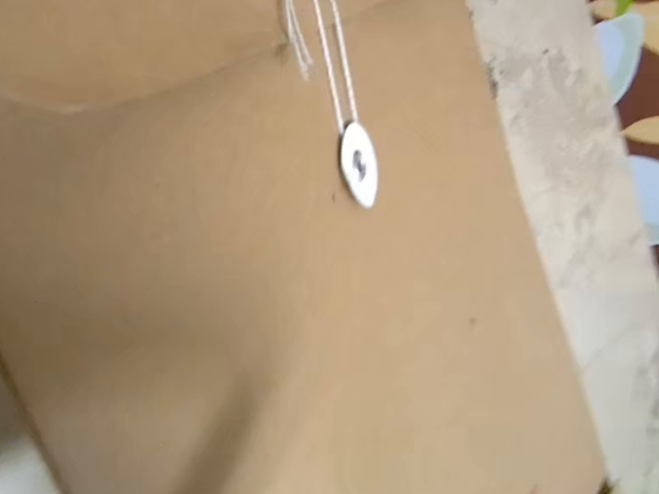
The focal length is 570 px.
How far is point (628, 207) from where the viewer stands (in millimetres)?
376

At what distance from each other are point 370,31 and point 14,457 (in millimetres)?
162

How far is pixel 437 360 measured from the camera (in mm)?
217

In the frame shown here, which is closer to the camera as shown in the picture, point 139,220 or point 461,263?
point 139,220

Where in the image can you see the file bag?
[255,295]

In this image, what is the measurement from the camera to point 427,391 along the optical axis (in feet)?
0.691

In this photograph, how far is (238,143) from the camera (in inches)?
5.98

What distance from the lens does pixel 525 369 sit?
10.53 inches

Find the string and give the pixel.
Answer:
(328, 57)

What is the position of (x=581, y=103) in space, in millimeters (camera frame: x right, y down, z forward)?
(140, -77, 336)

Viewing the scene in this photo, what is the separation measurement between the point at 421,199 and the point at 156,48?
0.375 feet

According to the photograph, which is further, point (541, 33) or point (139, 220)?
point (541, 33)

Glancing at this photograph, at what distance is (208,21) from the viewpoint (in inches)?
5.78

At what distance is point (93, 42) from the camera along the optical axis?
0.122 meters

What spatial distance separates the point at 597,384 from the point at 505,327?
103 mm

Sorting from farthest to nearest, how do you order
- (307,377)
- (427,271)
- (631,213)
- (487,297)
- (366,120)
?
1. (631,213)
2. (487,297)
3. (427,271)
4. (366,120)
5. (307,377)

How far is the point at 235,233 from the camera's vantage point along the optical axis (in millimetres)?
150

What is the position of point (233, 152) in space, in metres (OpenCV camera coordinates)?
(-0.026, -0.024, 0.150)

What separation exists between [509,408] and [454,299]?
0.060m
